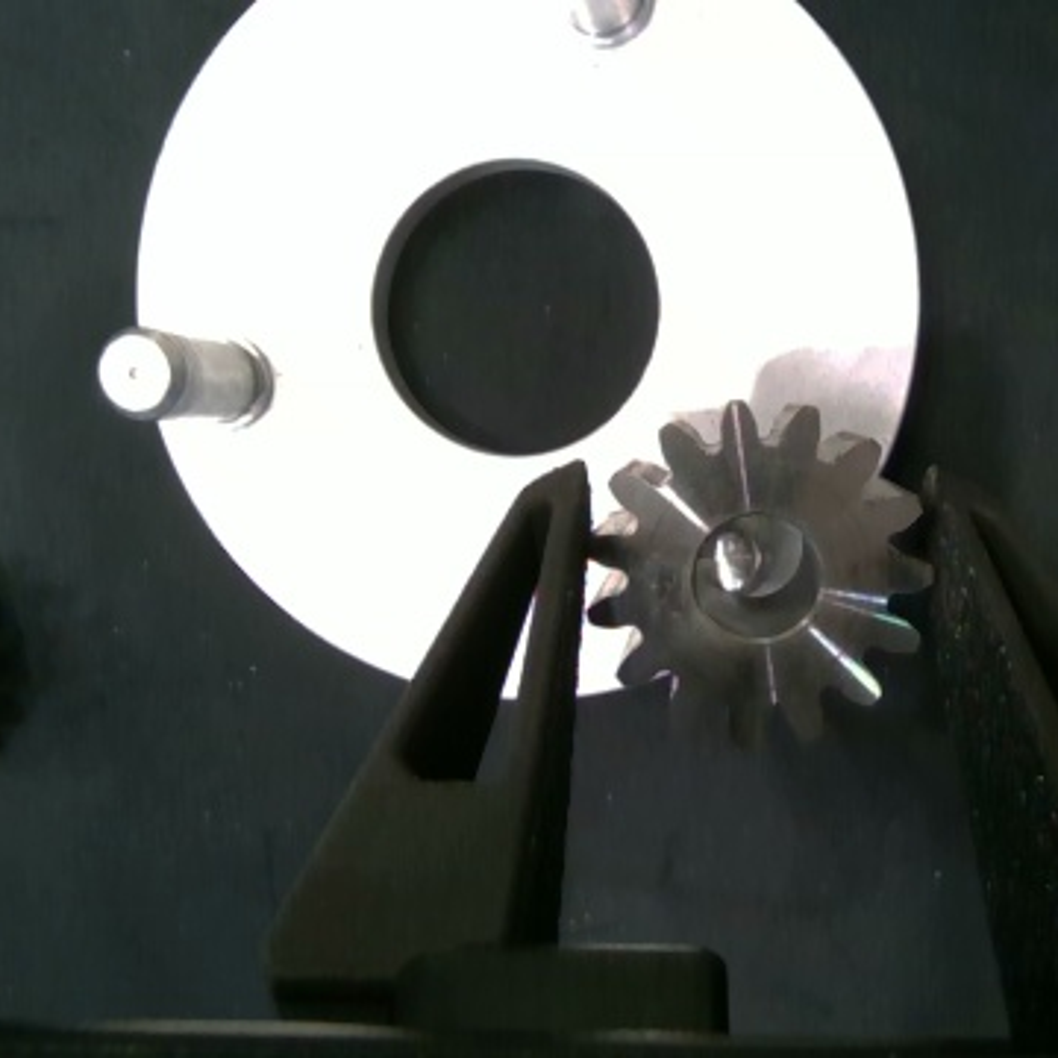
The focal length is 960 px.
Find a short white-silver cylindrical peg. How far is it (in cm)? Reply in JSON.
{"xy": [174, 377], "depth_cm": 14.6}
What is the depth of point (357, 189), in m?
0.165
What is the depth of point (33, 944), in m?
0.190
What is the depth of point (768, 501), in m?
0.114
